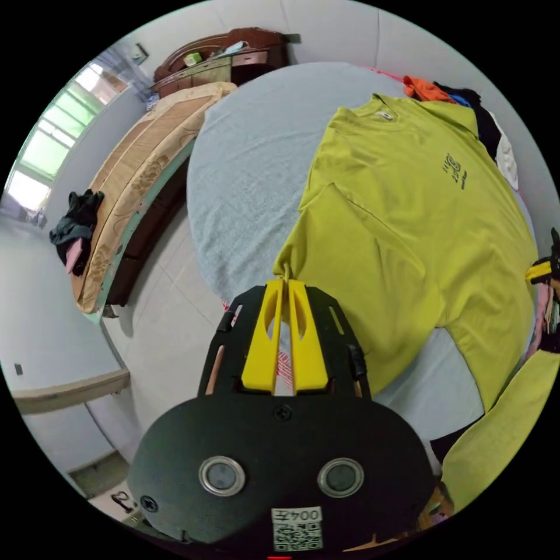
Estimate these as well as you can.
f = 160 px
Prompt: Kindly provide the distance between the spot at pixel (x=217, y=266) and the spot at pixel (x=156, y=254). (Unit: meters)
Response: Roughly 1.423 m in a straight line.

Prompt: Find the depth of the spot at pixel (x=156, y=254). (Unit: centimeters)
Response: It's about 118.9 cm away.

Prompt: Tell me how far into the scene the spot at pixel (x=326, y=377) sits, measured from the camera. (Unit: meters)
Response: That's 0.063 m.

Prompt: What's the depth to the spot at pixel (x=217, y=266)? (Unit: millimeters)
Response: 237 mm.

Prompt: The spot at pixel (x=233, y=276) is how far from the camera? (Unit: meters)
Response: Its depth is about 0.232 m.

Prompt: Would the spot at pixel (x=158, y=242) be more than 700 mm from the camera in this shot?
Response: yep

